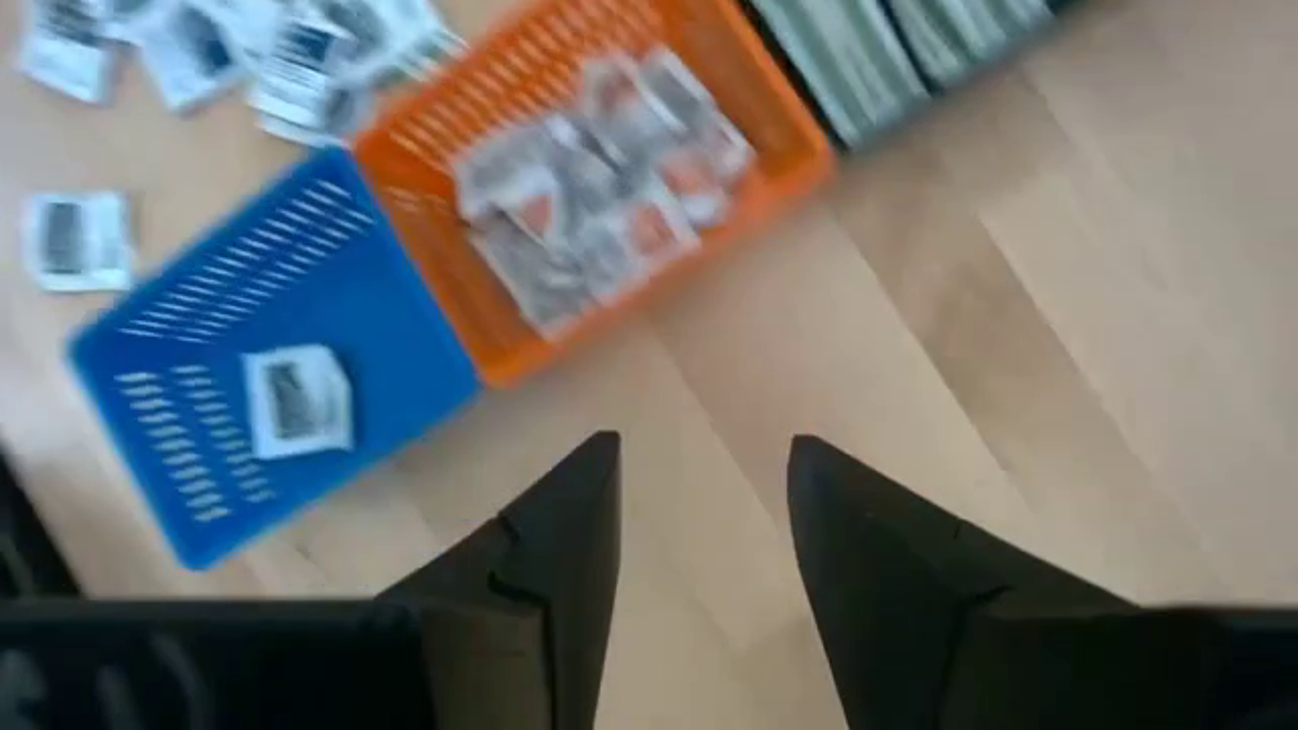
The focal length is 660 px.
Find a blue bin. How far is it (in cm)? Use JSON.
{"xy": [264, 386], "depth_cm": 31.5}
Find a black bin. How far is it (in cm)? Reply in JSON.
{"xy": [915, 49], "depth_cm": 26.3}
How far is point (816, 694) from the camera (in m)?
0.285
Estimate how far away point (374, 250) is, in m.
0.309
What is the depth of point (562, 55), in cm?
27.0
